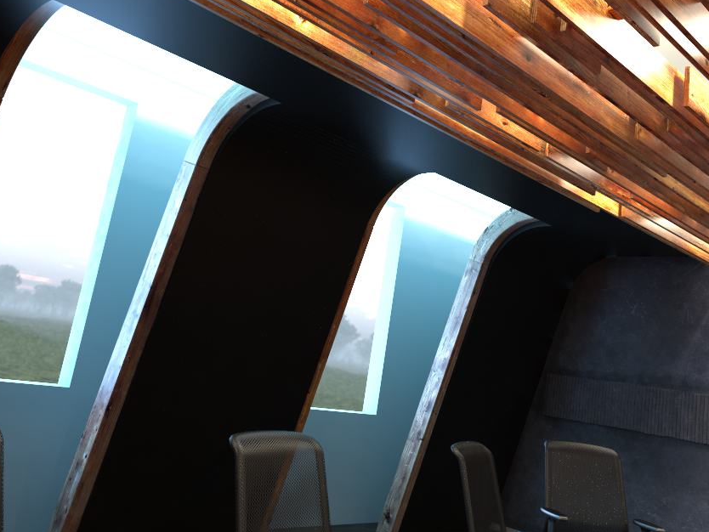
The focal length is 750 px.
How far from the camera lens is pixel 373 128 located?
4853 millimetres

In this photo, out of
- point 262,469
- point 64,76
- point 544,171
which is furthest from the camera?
point 64,76

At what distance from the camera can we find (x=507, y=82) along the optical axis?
347 cm

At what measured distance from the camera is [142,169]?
6.01 meters

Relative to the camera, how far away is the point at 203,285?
527 centimetres

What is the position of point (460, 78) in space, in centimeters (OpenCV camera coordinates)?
(51, -90, 351)

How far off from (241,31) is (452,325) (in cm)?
440

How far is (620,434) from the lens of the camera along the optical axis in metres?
7.70

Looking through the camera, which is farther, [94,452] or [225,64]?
[94,452]

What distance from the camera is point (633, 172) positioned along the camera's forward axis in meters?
4.53

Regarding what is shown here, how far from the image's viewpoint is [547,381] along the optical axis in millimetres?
8374

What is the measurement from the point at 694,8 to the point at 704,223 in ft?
10.2

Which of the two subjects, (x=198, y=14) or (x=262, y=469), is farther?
(x=198, y=14)

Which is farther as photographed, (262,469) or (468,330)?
(468,330)

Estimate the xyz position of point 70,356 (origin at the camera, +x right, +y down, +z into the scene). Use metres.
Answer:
(-2.13, 0.66, 5.79)

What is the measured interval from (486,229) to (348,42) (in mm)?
4284

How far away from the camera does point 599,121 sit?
378 cm

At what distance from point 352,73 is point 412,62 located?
36 centimetres

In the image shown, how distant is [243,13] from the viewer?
314 cm

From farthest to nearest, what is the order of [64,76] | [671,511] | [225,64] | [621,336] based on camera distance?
[621,336] > [671,511] > [64,76] > [225,64]

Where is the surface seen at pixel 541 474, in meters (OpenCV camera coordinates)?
(2.01, 2.22, 8.25)

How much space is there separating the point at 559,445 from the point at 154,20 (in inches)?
150

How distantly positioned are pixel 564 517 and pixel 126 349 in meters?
2.99
